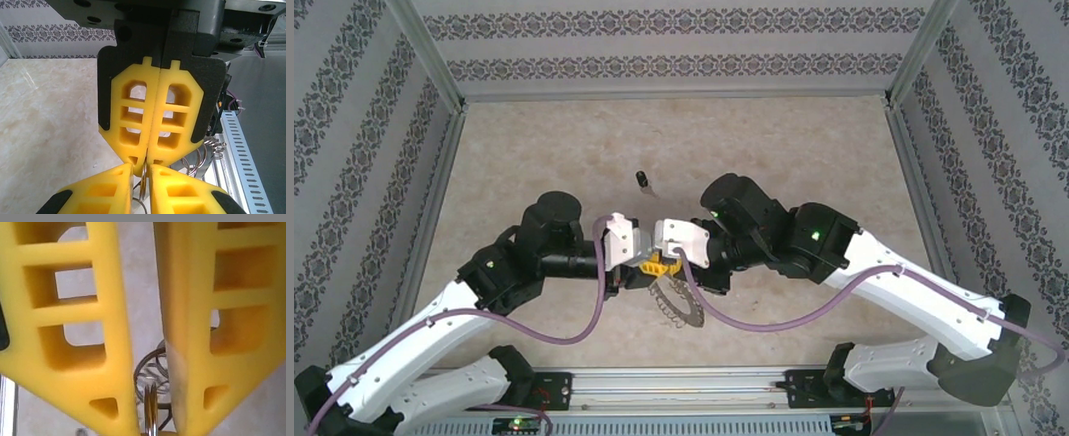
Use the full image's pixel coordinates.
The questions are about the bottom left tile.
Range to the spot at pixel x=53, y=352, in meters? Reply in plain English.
The spot at pixel x=53, y=352 is at a depth of 0.074 m.
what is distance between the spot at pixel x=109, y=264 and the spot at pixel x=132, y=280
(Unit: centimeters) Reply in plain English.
Measured point to point, the spot at pixel x=109, y=264 and the spot at pixel x=132, y=280 are 33.1 cm apart.
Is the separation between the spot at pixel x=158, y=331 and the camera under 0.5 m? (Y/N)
Y
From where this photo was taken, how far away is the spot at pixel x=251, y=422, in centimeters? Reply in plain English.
Measured from the camera, the spot at pixel x=251, y=422 is 36.8 cm away.
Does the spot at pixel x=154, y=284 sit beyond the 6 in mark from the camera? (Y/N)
Y
